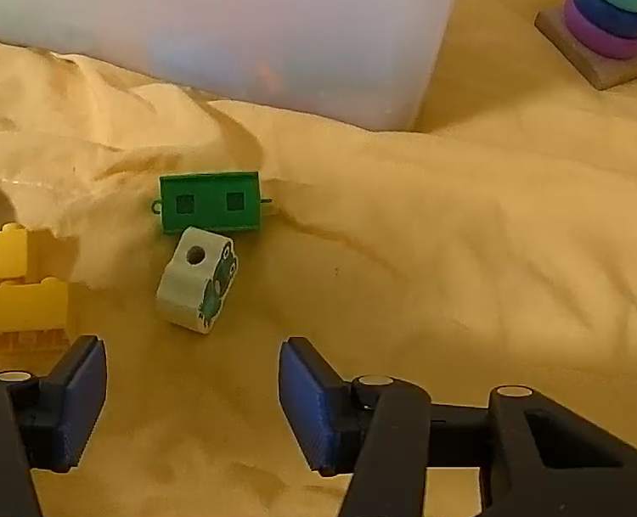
The distance from the camera to the spot at pixel [354, 351] comes out to 20.8 centimeters.
The camera is separated from the spot at pixel [576, 505] by 6.5 centimeters.
The picture puts the spot at pixel [250, 457] at a depth of 18.6 centimeters.
Along the camera's viewing axis, the spot at pixel [70, 0] is 24.2 centimeters out.
In this image, the depth of the spot at pixel [459, 439] is roughly 9.3 centimeters.
